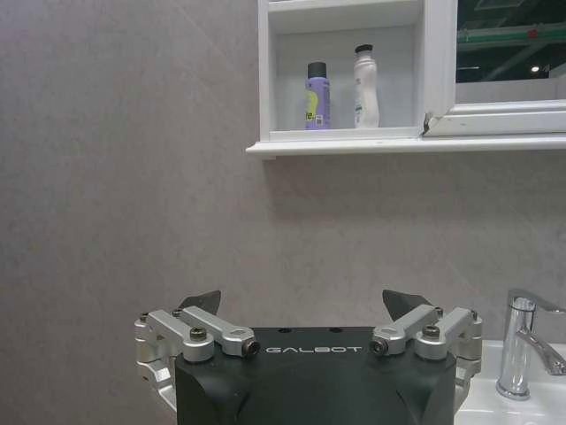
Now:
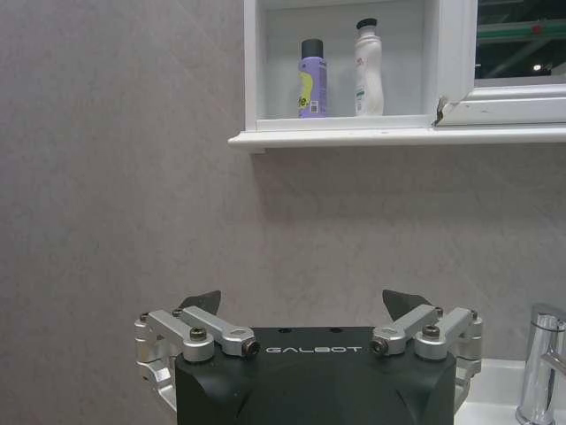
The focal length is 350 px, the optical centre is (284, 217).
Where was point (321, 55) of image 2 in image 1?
[325, 75]
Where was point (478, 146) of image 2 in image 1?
[462, 153]
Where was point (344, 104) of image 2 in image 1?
[345, 117]
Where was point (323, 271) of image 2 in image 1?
[327, 263]
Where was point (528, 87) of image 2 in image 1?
[500, 103]
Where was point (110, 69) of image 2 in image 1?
[137, 86]
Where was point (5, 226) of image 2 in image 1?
[41, 226]
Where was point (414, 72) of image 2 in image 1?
[405, 88]
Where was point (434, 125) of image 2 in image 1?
[422, 135]
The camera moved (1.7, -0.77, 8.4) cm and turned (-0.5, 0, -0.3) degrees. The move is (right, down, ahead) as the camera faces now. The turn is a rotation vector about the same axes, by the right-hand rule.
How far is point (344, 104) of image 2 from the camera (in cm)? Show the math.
Match in image 1: (345, 117)
Lens distortion: small
With the camera's turn undone = (345, 117) rotated by (0.5, 0, 0.3) degrees = (346, 114)
Shift in y = 114 − 104 = 10 px
Pixels from centre = 114 − 217 = -103 px
Depth = (focal length × move down − pixels from centre × move ahead) / shift = (350 × (-0.77) − (-103) × 8.4) / 10 = (-269.5 − (-865.2)) / 10 = 595.7 / 10 = 59.6 cm
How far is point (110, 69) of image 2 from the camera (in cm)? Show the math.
Match in image 1: (137, 86)
Lens distortion: small
With the camera's turn undone = (137, 86) rotated by (0.5, 0, 0.3) degrees = (137, 82)
Shift in x = 137 − 110 = 27 px
Pixels from centre = 137 − 284 = -147 px
Depth = (focal length × move right − pixels from centre × move ahead) / shift = (350 × 1.7 − (-147) × 8.4) / 27 = (595 − (-1234.8)) / 27 = 1829.8 / 27 = 67.8 cm
